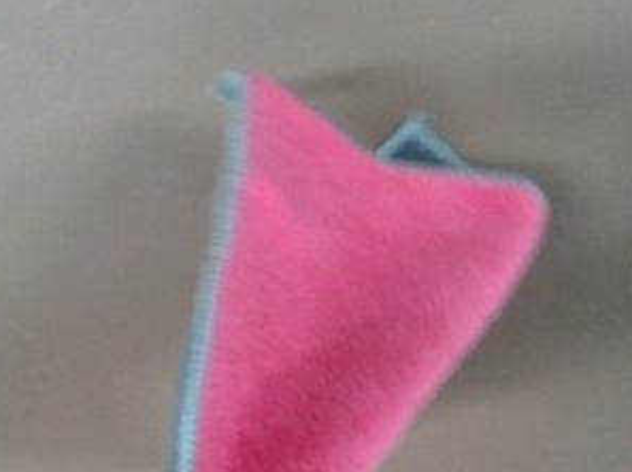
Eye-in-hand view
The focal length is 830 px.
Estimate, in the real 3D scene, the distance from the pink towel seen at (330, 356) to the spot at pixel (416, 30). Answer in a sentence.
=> My estimate is 209 mm.
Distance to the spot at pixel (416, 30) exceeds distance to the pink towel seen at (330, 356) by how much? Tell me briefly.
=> Approximately 169 mm.
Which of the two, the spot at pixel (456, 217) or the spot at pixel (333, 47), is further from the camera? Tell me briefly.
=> Farther: the spot at pixel (333, 47)
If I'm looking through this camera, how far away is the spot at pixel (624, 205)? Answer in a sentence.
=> It's about 393 mm away.
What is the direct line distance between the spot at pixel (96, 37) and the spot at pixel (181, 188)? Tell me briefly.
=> About 77 mm.
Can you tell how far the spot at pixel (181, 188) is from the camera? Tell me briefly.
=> Close to 391 mm.
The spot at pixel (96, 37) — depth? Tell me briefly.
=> About 372 mm.
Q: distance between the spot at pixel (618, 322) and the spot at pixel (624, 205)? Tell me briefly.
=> Close to 57 mm.
